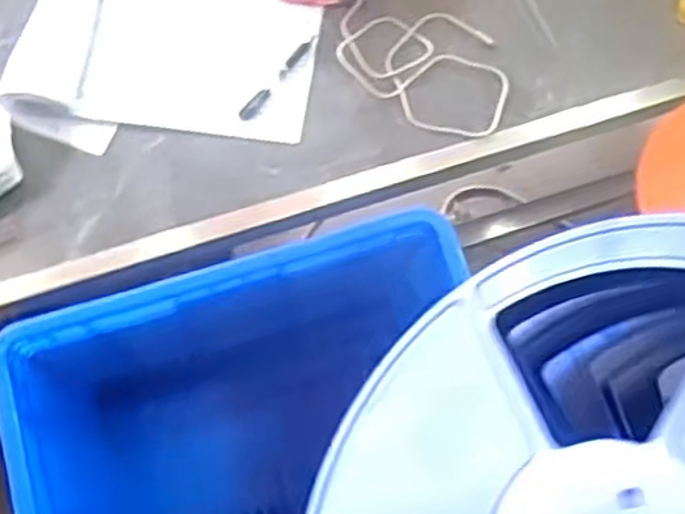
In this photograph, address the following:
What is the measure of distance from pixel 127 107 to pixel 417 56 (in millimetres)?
344

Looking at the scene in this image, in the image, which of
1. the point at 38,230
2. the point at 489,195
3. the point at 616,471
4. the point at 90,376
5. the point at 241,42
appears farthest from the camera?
the point at 489,195

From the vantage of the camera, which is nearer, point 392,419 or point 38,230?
point 392,419

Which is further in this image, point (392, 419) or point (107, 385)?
point (107, 385)

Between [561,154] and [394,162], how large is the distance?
1.867 feet

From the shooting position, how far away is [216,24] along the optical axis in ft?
3.371

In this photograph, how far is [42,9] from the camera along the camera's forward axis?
39.96 inches

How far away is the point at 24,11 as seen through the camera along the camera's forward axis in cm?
102.4

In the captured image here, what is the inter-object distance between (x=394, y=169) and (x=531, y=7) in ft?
0.938

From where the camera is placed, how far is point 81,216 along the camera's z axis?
922mm

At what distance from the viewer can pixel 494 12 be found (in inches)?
40.99

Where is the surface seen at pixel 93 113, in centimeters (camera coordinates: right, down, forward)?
(-28.5, -16.4, 97.1)

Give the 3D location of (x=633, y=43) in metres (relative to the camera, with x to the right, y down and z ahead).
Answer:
(0.349, -0.255, 1.017)

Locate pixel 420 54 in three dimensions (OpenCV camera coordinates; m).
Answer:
(0.093, -0.241, 1.012)

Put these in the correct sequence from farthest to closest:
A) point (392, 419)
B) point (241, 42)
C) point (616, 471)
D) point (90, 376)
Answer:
1. point (90, 376)
2. point (241, 42)
3. point (392, 419)
4. point (616, 471)

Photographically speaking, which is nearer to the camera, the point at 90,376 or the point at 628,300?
the point at 628,300

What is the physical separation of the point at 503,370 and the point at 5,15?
84.5 centimetres

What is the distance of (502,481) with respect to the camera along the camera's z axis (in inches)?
15.69

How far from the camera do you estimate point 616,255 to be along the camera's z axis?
0.412 metres

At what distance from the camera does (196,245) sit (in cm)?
94.8

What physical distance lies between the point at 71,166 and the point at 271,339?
40.4cm

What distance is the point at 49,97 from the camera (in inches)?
38.14

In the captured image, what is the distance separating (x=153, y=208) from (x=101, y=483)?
0.439 m
